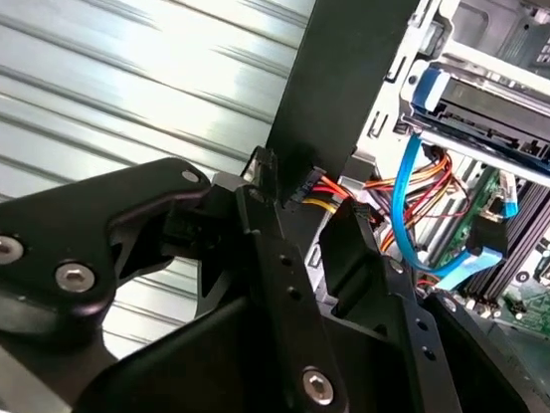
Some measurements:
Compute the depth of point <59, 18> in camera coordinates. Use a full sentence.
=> Relative to the camera, point <59, 18> sits at a depth of 12.5 in.
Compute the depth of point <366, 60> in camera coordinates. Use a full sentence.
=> Relative to the camera, point <366, 60> sits at a depth of 6.1 in.
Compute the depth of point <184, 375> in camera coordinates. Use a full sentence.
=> Relative to the camera, point <184, 375> sits at a depth of 2.5 in.
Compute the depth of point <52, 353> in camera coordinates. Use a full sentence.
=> Relative to the camera, point <52, 353> sits at a depth of 2.4 in.
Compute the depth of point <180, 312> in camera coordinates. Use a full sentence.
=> Relative to the camera, point <180, 312> sits at a depth of 16.5 in.
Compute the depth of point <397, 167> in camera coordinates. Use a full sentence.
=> Relative to the camera, point <397, 167> sits at a depth of 13.4 in.
